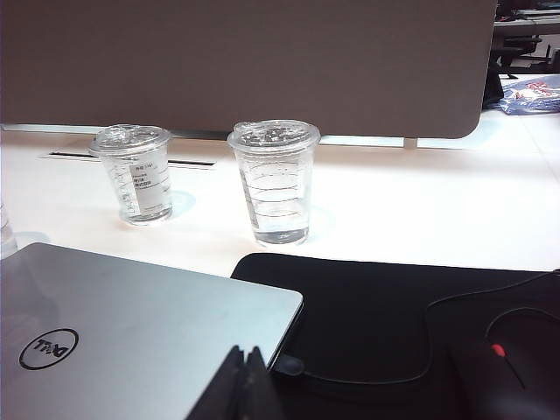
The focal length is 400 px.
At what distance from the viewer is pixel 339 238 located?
1.469 ft

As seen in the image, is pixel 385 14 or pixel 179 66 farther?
pixel 179 66

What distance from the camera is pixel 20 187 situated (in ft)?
2.103

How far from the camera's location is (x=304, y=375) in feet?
0.915

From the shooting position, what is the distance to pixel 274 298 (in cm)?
32.7

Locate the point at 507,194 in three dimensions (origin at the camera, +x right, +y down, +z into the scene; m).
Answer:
(0.288, -0.018, 0.518)

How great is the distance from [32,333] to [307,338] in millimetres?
212

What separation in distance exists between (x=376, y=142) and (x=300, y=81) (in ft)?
0.592

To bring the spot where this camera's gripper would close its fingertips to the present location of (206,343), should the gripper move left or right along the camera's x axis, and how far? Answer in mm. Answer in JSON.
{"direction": "left", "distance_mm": 47}

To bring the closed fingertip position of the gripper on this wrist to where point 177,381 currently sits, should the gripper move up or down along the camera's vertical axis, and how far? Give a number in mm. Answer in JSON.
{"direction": "down", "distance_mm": 75}

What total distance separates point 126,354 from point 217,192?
1.068 feet

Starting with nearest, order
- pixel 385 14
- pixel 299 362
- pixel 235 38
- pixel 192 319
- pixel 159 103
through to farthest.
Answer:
pixel 299 362 → pixel 192 319 → pixel 385 14 → pixel 235 38 → pixel 159 103

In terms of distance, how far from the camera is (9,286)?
14.42 inches

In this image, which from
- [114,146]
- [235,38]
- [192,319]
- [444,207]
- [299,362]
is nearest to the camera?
[299,362]

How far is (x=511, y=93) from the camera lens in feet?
2.819

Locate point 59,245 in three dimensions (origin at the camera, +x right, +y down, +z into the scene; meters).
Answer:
(-0.266, 0.043, 0.472)

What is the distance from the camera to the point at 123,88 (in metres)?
0.792

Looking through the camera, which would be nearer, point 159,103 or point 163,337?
point 163,337

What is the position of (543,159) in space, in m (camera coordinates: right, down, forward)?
(0.398, -0.076, 0.615)

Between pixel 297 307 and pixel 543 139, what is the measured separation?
61.4cm

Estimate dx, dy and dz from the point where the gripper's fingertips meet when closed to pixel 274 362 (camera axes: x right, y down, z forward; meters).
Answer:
(0.001, 0.070, 0.182)

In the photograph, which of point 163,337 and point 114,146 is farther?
point 114,146

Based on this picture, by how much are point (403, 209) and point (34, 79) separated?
0.813m

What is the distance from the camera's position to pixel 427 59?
60.1 cm

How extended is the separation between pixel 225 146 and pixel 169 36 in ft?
0.701

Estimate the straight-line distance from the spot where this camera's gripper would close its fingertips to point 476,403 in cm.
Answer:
19.5

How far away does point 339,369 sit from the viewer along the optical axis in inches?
11.15
